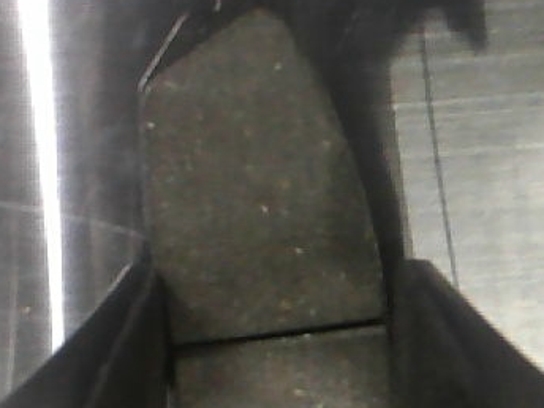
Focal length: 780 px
[request] how far past the surface at (438, 392) is the surface at (503, 313), depth-wise
[reply] Approx. 4.7 centimetres
[request] Estimate the camera's range to the surface at (117, 158).
[reply] Approx. 13.0 centimetres
[request] Determine whether the surface at (389, 19) is positioned at a distance of less than 31 centimetres from the camera. (yes/no)
[reply] Yes
[request] Could you work out the distance between the surface at (75, 46) and the surface at (117, 158)?
[reply] Approx. 2.0 centimetres
[request] How far does the surface at (75, 46) lie from the point of view of this shot?
[reply] Approx. 12.7 centimetres
[request] The surface at (438, 392) from the surface at (503, 313), distance?
[reply] Approx. 5.2 centimetres
[request] Judging from the image, how far is the surface at (389, 19) from the surface at (538, 7)?
[reply] Approx. 2.6 centimetres
